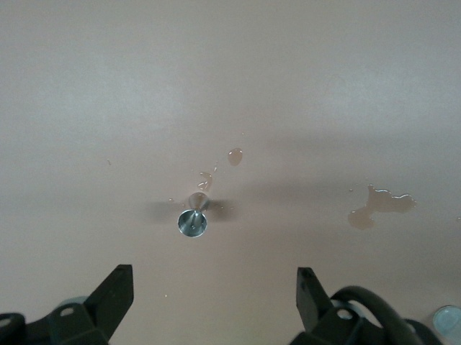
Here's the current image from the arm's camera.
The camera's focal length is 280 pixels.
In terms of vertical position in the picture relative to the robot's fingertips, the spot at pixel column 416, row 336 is further down.
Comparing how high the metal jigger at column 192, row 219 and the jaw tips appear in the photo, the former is higher.
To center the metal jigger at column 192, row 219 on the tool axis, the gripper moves 6 cm to the left and 4 cm down.
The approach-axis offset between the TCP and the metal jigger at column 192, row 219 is 30 cm.
